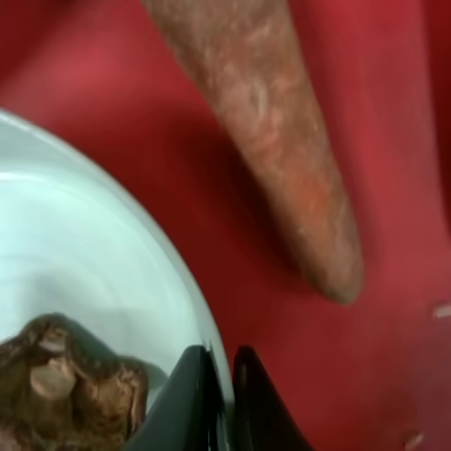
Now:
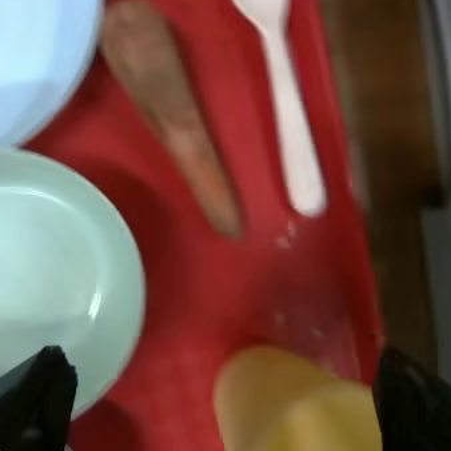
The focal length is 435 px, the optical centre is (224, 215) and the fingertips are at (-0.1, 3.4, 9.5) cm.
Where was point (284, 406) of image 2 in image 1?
out of view
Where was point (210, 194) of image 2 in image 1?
[305, 217]
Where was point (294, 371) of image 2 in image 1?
out of view
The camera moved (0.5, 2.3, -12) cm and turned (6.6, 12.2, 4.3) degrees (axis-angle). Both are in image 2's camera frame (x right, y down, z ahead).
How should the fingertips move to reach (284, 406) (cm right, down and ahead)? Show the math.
Match in image 1: out of view, so can't triangulate
Depth ≈ 16.9 cm
Right of the camera = (x - centre x) * depth / focal length = (284 - 224) * 16.9 / 435 = 2.3 cm
Down from the camera = (y - centre y) * depth / focal length = (406 - 215) * 16.9 / 435 = 7.4 cm
Offset = (right, down, depth) - fingertips = (2.3, 7.4, 16.9) - (-0.1, 3.4, 9.5) = (2.4, 4.0, 7.4) cm
If I closed now, would that point be between the fingertips? no
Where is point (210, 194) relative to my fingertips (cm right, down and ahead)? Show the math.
Match in image 1: (305, 217)
Lens distortion: small
Corrected for the turn = (305, 217) rotated by (-6.6, -12.2, -4.3) degrees = (213, 264)
Shift in y = 264 - 194 = 70 px
Pixels from centre = 264 - 215 = 49 px
Depth = (focal length * move down - pixels from centre * move ahead) / shift = (435 * 2.3 - 49 * (-12)) / 70 = (1000.5 - (-588)) / 70 = 1588.5 / 70 = 22.7 cm
Right of the camera = (x - centre x) * depth / focal length = (210 - 224) * 22.7 / 435 = -0.7 cm
Down from the camera = (y - centre y) * depth / focal length = (194 - 215) * 22.7 / 435 = -1.1 cm
Offset = (right, down, depth) - fingertips = (-0.7, -1.1, 22.7) - (-0.1, 3.4, 9.5) = (-0.6, -4.5, 13.2) cm
If I closed now, would that point be between the fingertips? no
